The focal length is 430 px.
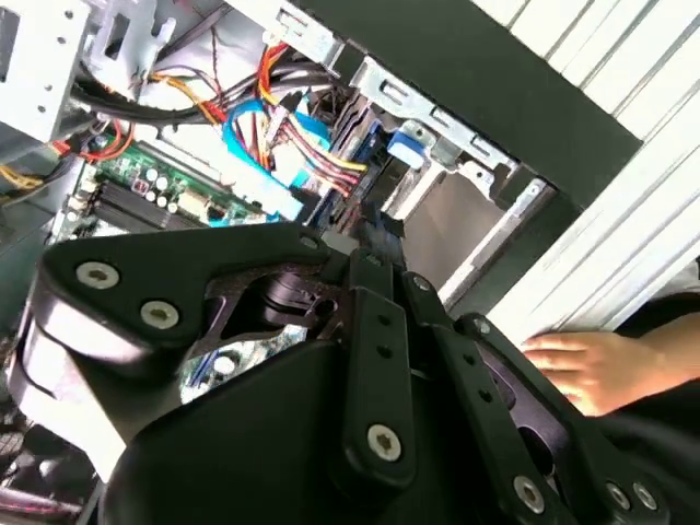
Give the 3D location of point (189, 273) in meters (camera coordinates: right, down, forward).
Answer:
(-0.030, 0.003, 0.080)

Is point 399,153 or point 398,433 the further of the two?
point 399,153

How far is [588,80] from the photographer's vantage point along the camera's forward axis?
33.9 centimetres

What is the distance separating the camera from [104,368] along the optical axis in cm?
6.7

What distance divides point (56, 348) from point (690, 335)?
579 millimetres

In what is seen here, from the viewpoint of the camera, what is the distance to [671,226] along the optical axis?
40.3 centimetres

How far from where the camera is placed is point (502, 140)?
0.599 feet

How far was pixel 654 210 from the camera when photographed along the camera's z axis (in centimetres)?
39.5

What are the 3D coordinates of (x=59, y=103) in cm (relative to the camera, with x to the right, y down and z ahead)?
(-12.0, -6.5, 17.8)

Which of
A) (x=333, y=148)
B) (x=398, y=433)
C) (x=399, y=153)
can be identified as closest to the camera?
(x=398, y=433)

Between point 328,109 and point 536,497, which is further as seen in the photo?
point 328,109

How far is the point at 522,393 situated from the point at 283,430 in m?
0.066

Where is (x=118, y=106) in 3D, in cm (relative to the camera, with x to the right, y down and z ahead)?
(-13.6, -9.1, 25.5)

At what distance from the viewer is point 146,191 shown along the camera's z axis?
34.3cm

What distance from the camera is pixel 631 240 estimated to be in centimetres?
40.9

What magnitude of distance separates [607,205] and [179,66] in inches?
14.79

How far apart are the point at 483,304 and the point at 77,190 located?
32.1 cm

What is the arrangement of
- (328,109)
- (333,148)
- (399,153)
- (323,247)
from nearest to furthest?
(323,247)
(399,153)
(333,148)
(328,109)

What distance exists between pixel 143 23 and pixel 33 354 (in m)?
0.253

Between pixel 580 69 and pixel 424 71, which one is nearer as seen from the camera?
pixel 424 71

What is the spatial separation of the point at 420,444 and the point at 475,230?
0.660 ft

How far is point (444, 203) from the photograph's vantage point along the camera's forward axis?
0.328m

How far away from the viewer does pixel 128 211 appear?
0.352 meters
